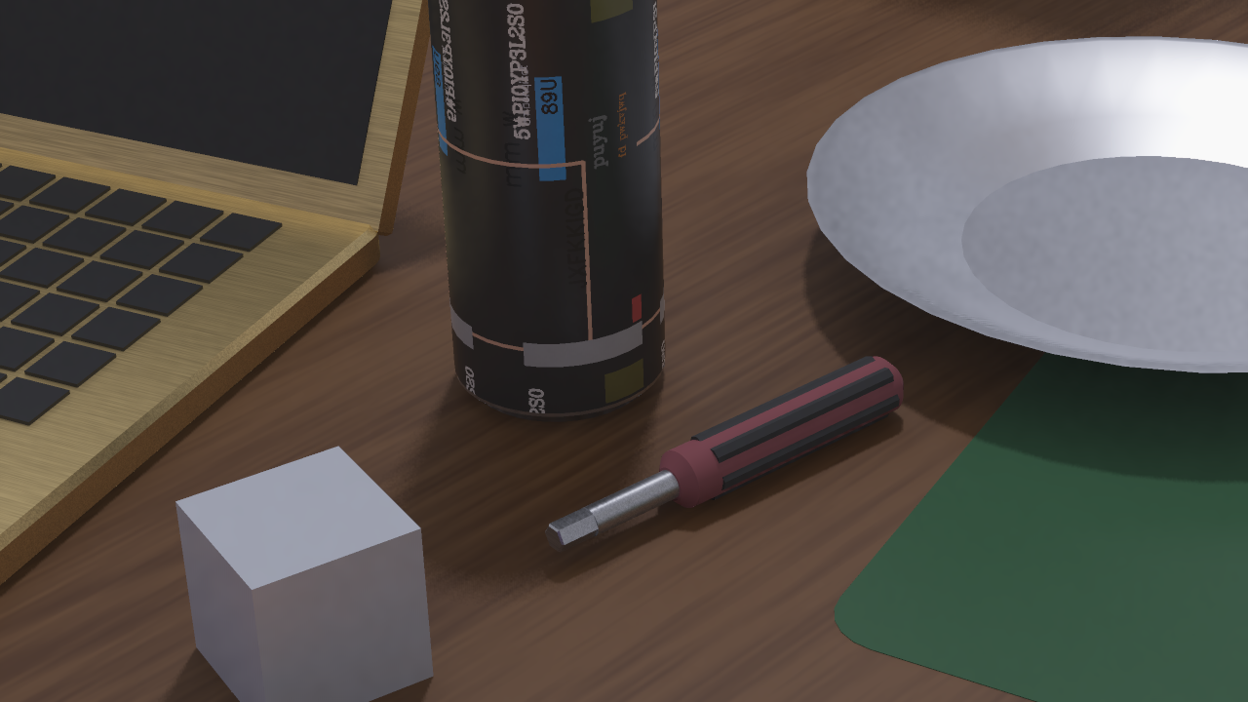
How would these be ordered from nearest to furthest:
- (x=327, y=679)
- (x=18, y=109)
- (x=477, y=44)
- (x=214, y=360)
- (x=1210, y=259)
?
(x=327, y=679), (x=477, y=44), (x=214, y=360), (x=1210, y=259), (x=18, y=109)

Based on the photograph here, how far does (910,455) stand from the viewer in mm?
600

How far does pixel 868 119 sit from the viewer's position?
2.334 feet

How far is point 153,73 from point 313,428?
0.15 metres

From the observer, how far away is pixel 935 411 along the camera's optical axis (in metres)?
0.62

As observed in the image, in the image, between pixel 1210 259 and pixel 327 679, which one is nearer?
pixel 327 679

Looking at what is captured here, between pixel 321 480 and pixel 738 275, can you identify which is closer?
pixel 321 480

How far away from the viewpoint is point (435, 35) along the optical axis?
1.901ft

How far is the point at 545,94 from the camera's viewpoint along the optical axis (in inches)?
22.40

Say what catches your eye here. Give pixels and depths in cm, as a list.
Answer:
- screwdriver (747, 447): 58.2 cm

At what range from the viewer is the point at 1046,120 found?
2.403 ft

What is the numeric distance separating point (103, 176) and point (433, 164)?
0.10 meters

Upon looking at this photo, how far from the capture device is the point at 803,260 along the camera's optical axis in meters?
0.69

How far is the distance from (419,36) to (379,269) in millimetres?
64

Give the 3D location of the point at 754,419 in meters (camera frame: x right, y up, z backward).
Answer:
(0.030, -0.016, -0.589)

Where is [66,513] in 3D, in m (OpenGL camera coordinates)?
(-0.128, -0.037, -0.579)

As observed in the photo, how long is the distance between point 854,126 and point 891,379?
0.12 m

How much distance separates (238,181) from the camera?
2.304 ft
